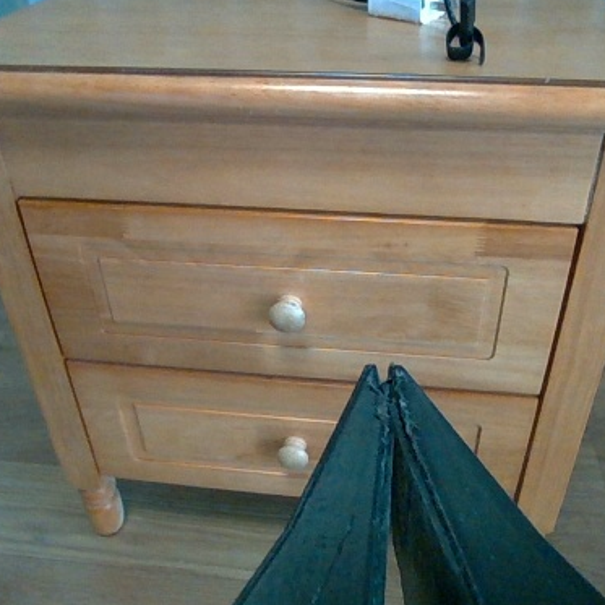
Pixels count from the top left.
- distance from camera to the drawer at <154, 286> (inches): 18
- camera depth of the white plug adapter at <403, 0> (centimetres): 46
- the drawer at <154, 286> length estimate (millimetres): 367
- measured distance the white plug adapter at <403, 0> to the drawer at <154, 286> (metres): 0.27
